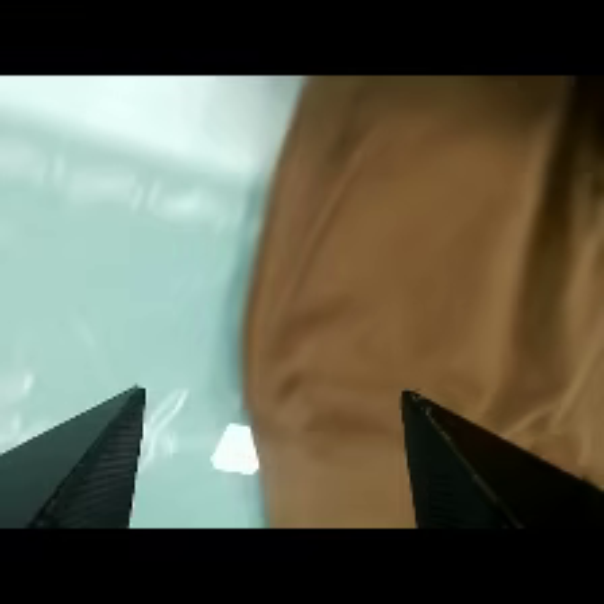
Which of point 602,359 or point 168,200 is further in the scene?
point 602,359

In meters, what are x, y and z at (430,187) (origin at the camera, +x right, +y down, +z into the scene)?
(0.064, -0.054, 0.281)

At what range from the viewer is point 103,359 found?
0.268 meters

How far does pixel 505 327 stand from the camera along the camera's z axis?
0.328 meters

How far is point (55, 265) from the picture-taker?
0.245 metres

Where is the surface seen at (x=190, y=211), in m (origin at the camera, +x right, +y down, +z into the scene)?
(-0.036, -0.039, 0.252)

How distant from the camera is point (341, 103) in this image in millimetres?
252

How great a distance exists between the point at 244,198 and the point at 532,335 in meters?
0.175

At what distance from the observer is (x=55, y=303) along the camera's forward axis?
0.825 feet

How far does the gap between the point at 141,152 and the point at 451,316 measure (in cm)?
16.6

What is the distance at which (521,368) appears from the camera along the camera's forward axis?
0.343 m

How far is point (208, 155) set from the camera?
0.245 metres

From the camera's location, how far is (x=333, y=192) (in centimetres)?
26.7

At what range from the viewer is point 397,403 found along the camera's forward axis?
326 mm

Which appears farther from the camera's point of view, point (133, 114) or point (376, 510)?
point (376, 510)

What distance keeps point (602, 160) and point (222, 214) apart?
7.24 inches

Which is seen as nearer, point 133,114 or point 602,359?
point 133,114

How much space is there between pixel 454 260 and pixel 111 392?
16.5cm

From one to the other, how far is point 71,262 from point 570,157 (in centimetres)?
22.5

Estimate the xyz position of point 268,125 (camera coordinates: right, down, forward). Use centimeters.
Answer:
(-0.5, -7.1, 24.7)

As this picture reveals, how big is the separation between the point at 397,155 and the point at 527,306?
0.114 m
